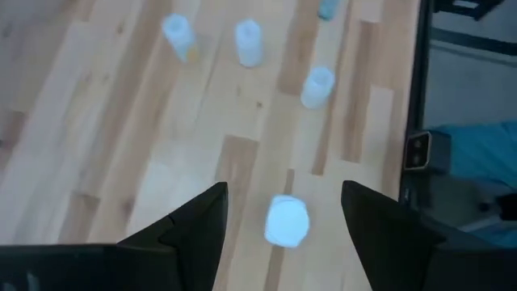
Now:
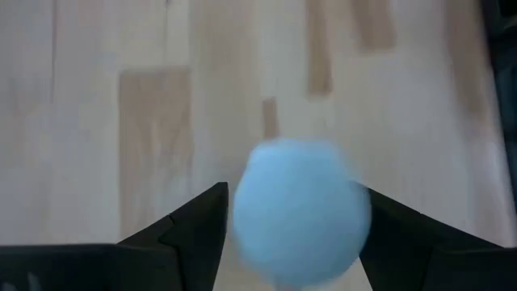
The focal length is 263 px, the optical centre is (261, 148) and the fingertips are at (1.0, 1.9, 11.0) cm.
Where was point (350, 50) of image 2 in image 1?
[338, 156]
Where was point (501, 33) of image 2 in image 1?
[405, 171]
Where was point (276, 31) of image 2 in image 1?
[304, 137]
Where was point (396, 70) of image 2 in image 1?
[356, 173]
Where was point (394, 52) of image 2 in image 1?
[357, 164]
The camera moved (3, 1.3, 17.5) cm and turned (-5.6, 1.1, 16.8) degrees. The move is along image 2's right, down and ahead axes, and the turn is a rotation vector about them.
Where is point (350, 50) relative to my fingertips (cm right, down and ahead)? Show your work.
Match in image 1: (338, 156)
Lens distortion: small
Corrected for the turn = (338, 156) rotated by (5.6, -1.1, -16.8) degrees = (328, 109)
Shift in y = 109 - 50 = 59 px
Pixels from centre = 109 - 148 = -39 px
Depth = (focal length × move down - pixels from centre × move ahead) / shift = (263 × 1.3 - (-39) × 17.5) / 59 = (341.9 - (-682.5)) / 59 = 1024.4 / 59 = 17.4 cm
Right of the camera = (x - centre x) × depth / focal length = (350 - 261) × 17.4 / 263 = 5.9 cm
Down from the camera = (y - centre y) × depth / focal length = (50 - 148) × 17.4 / 263 = -6.5 cm
From the fingertips = (right, down, depth) - fingertips = (5.9, -6.5, 17.4) - (1.0, 1.9, 11.0) = (4.9, -8.4, 6.4) cm
If I closed now, would that point be between the fingertips? no
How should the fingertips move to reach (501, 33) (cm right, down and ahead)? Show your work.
Match in image 1: (405, 171)
Lens distortion: small
Corrected for the turn = (405, 171) rotated by (5.6, -1.1, -16.8) degrees = (396, 104)
Shift in x = 396 - 501 = -105 px
Pixels from centre = 396 - 261 = 135 px
Depth = (focal length × move right - pixels from centre × move ahead) / shift = (263 × 3 - 135 × 17.5) / (-105) = (789 - 2362.5) / (-105) = -1573.5 / (-105) = 15.0 cm
Right of the camera ≈ 13.9 cm
Down from the camera ≈ -6.6 cm
From the fingertips = (right, down, depth) - fingertips = (13.9, -6.6, 15.0) - (1.0, 1.9, 11.0) = (12.9, -8.5, 4.0) cm
If I closed now, would that point be between the fingertips? no
